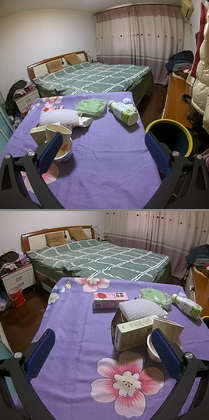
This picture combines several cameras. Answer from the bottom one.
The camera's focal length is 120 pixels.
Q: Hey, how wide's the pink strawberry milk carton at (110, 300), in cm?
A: Close to 6.0 centimetres.
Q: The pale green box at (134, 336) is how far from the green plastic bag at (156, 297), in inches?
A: The distance is about 9.6 inches.
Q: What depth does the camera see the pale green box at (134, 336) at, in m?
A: 0.261 metres from the camera.
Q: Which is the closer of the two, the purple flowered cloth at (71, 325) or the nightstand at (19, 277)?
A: The purple flowered cloth is nearer.
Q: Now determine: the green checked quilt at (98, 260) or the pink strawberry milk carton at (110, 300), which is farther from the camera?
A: The farther one is the green checked quilt.
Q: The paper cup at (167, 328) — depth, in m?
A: 0.218 metres or so.
